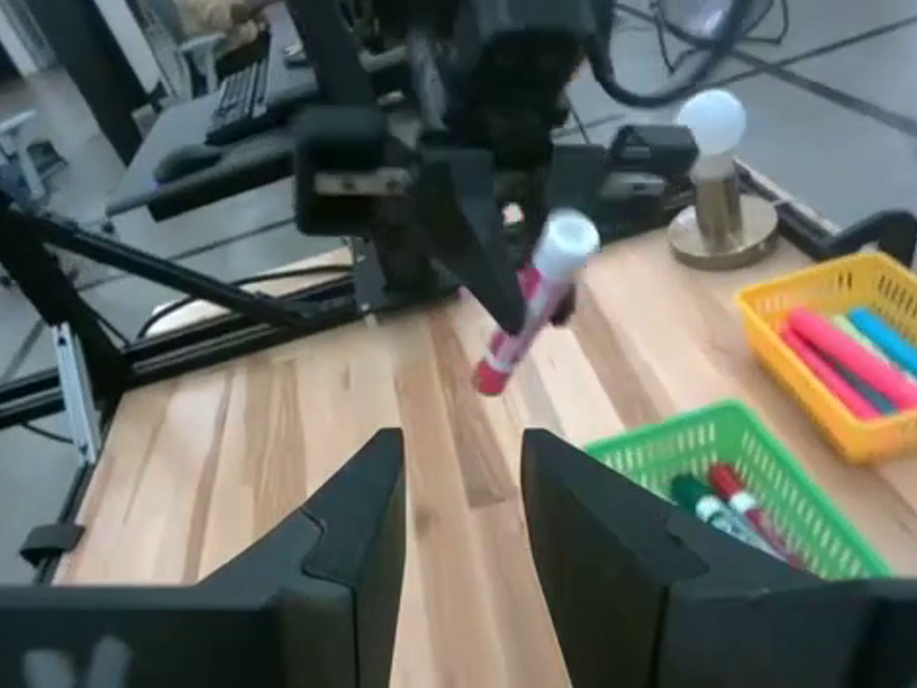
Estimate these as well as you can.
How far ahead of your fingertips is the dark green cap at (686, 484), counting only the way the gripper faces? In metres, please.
0.254
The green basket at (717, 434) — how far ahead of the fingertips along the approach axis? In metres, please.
0.267
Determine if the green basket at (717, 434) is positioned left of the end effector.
No
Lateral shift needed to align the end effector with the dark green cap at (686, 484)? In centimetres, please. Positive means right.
+17.4
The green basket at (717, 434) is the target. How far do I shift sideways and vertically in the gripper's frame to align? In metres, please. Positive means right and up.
+0.195, -0.145
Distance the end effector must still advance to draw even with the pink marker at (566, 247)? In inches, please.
5.3
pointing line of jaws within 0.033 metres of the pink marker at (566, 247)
No
